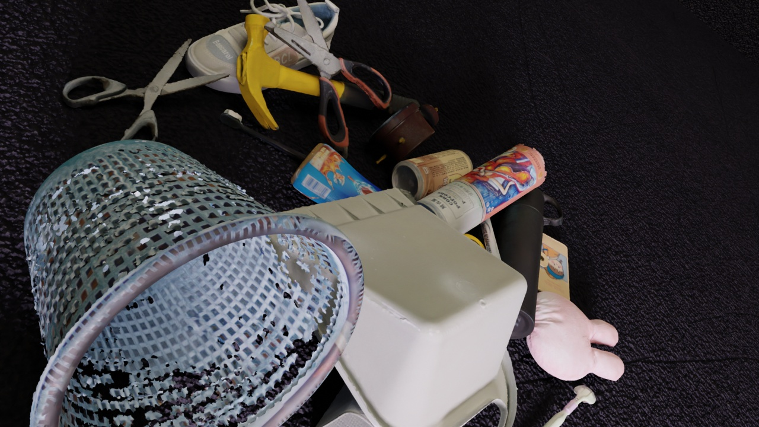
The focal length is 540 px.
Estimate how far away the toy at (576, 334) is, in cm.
73.2
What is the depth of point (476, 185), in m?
0.705
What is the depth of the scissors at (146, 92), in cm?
59.5
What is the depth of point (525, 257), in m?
0.718
